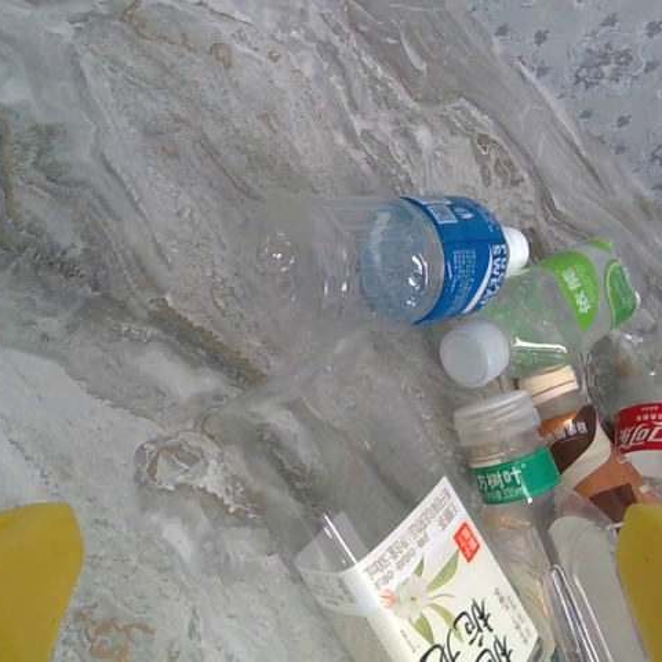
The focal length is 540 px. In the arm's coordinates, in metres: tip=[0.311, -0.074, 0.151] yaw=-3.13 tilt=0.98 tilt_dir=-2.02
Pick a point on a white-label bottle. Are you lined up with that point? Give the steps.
White-label bottle: pixel (410, 586)
Where the gripper would land if lowered straight down: (145, 546)
Gap right in the picture ≈ 0.084 m
Gap up in the picture ≈ -0.013 m
Picture right, in the arm's axes = (cos(yaw), sin(yaw)) = (cos(-3.13), sin(-3.13)) = (-1.000, -0.012)
Picture up, in the arm's axes = (-sin(yaw), cos(yaw)) = (0.012, -1.000)
Move = gap right × picture right + gap up × picture up = 0.084 × (-1.000, -0.012) + (-0.013) × (0.012, -1.000) = (-0.084, 0.012) m
Target = tip + move = (0.311, -0.074) + (-0.084, 0.012) = (0.227, -0.062) m
Distance to move = √((-0.084)² + 0.012²) = 0.085 m
Lined up (within 0.02 m)? 0.085 ≥ 0.02, so no
